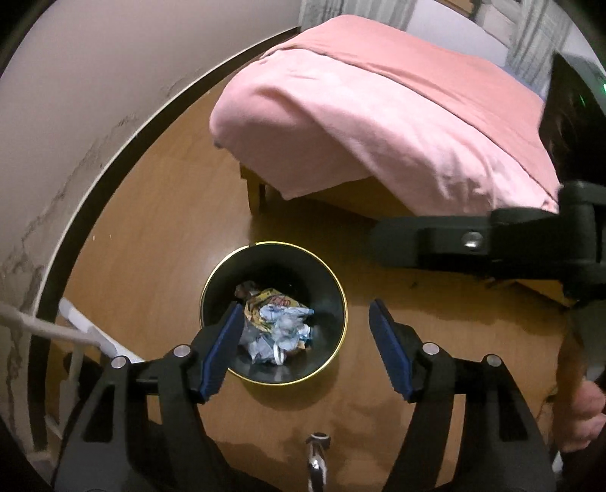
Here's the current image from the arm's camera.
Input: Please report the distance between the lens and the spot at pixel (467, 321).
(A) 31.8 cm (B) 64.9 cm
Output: B
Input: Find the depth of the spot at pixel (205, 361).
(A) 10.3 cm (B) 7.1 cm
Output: B
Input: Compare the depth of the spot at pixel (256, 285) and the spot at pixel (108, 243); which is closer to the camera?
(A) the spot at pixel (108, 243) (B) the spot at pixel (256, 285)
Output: B
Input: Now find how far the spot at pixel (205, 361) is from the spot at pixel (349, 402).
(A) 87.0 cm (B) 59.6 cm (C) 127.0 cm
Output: B
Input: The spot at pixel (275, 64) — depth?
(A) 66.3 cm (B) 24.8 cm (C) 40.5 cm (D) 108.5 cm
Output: C
